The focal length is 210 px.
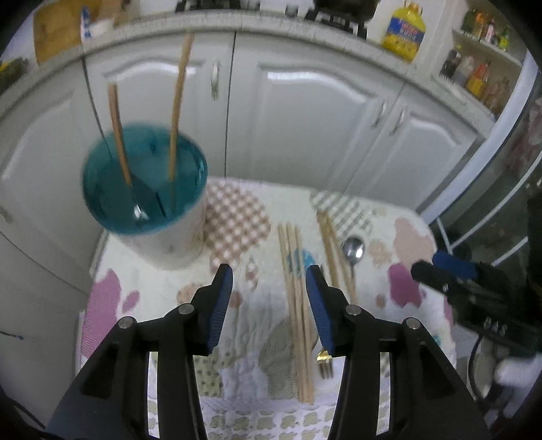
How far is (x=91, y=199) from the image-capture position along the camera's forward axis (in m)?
0.132

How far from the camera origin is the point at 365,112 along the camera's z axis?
0.477 metres

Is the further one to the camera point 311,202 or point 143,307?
point 311,202

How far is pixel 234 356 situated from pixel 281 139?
0.551 meters

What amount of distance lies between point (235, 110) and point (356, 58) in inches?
13.43

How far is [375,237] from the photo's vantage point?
31.4 centimetres

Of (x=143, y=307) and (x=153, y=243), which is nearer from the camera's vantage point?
(x=153, y=243)

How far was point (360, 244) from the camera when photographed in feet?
0.936

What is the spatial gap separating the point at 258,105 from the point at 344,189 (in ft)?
1.495

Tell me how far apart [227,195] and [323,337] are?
265 mm

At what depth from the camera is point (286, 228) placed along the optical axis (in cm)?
29.7

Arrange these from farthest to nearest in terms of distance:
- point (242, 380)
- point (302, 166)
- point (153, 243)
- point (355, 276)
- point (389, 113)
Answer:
point (302, 166)
point (389, 113)
point (355, 276)
point (242, 380)
point (153, 243)

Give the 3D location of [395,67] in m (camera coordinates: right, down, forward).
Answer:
(0.308, -0.371, 0.328)

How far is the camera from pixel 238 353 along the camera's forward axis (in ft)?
0.639

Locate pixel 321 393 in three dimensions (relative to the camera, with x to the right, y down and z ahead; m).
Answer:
(0.062, 0.199, 0.174)

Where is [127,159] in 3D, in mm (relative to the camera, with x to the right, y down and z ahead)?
(-150, -66, 179)

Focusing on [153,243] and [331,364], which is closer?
[153,243]

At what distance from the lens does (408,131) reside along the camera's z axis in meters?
0.504

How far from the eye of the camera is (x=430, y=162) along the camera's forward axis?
1.950 ft

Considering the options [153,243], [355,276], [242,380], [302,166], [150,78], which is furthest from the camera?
[302,166]

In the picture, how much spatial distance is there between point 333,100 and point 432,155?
0.452 metres

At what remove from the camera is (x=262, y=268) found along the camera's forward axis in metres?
0.258

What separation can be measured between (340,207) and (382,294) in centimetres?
15.8
